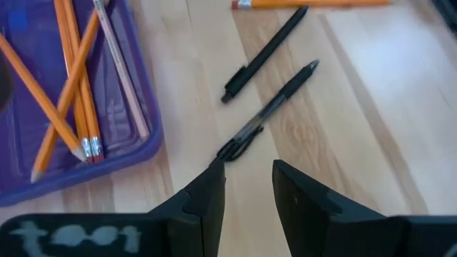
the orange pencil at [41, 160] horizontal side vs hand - left
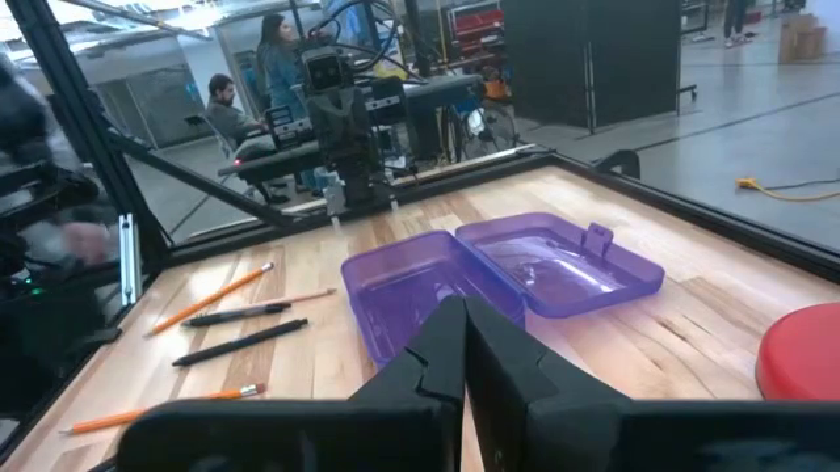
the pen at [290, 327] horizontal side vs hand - left
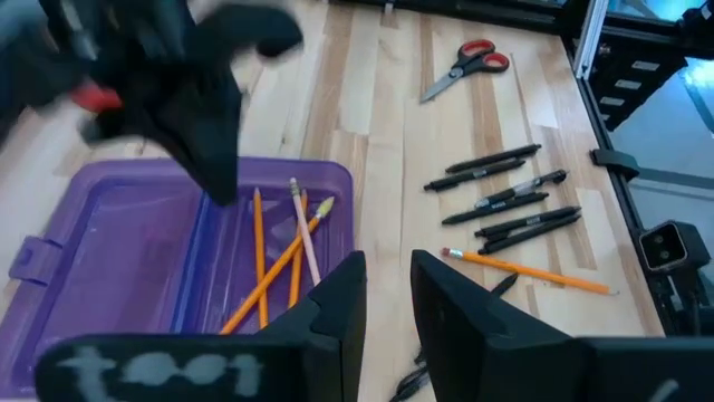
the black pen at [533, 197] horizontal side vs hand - right
